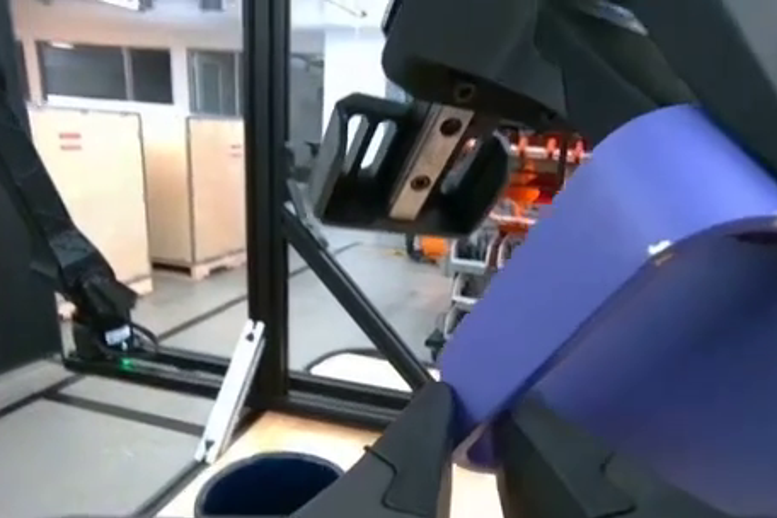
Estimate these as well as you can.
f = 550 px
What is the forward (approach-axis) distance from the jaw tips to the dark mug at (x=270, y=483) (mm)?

Roughly 228 millimetres

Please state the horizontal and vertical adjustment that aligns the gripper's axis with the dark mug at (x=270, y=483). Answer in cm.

11.7 centimetres left / 19.8 centimetres down

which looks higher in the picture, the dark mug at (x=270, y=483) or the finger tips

The finger tips

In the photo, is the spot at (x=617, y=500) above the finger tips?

No

